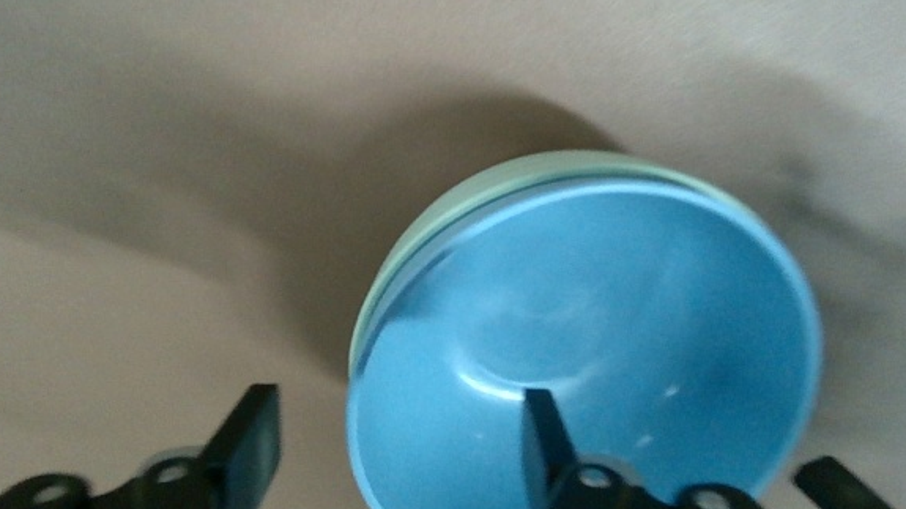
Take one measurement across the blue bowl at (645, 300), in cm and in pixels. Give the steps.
Actual size ≈ 12.9 cm
Opposite edges: (348, 428), (809, 289)
Size in the image = √((809 - 348)² + (428 - 289)²) = 481 px
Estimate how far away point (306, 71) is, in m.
0.194
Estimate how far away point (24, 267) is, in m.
0.220
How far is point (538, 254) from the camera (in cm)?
21.3
